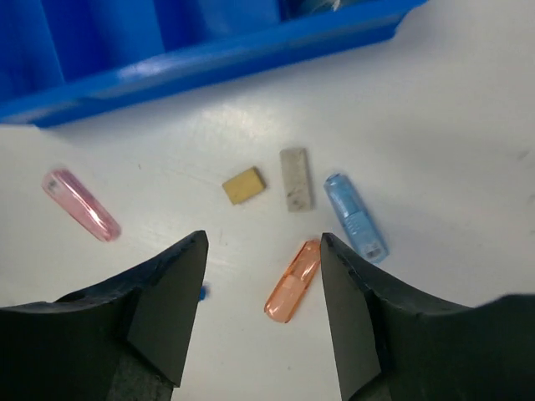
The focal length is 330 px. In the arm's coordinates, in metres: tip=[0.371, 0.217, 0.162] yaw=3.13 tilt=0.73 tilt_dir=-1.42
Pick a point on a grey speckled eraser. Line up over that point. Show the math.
Grey speckled eraser: at (294, 163)
Spot straight below the gripper: (292, 195)
Offset right in the image: about 0.002 m
Offset up in the image: about 0.029 m
Image right, in the arm's axes = (cos(yaw), sin(yaw)) = (cos(3.13), sin(3.13)) = (-1.000, 0.012)
Image up, in the arm's axes = (-sin(yaw), cos(yaw)) = (-0.012, -1.000)
Move = offset right * image right + offset up * image up = 0.002 * (-1.000, 0.012) + 0.029 * (-0.012, -1.000) = (-0.002, -0.029) m
Target = tip + move = (0.371, 0.217) + (-0.002, -0.029) = (0.369, 0.188) m
Distance to move = sqrt((-0.002)^2 + (-0.029)^2) = 0.029 m
Lined up before moving (within 0.02 m)? 0.029 >= 0.02, so no
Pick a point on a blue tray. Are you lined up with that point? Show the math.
Blue tray: at (78, 58)
Spot straight below the gripper: (292, 195)
Offset right in the image: about -0.170 m
Offset up in the image: about 0.113 m
Image right, in the arm's axes = (cos(yaw), sin(yaw)) = (cos(3.13), sin(3.13)) = (-1.000, 0.012)
Image up, in the arm's axes = (-sin(yaw), cos(yaw)) = (-0.012, -1.000)
Move = offset right * image right + offset up * image up = -0.170 * (-1.000, 0.012) + 0.113 * (-0.012, -1.000) = (0.169, -0.115) m
Target = tip + move = (0.371, 0.217) + (0.169, -0.115) = (0.540, 0.102) m
Distance to move = sqrt(0.169^2 + (-0.115)^2) = 0.204 m
Lined up (within 0.02 m)? 0.204 >= 0.02, so no
